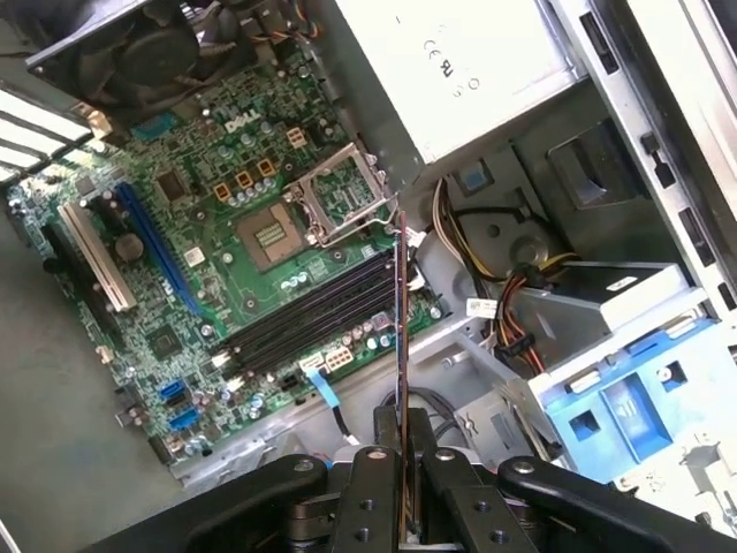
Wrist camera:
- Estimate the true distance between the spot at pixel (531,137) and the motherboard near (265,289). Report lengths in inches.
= 8.7
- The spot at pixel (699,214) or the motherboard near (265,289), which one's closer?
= spot at pixel (699,214)
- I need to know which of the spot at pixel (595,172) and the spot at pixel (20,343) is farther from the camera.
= spot at pixel (20,343)
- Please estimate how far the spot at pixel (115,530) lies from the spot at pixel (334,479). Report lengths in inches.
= 9.6
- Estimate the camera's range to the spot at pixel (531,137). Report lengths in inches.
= 12.4
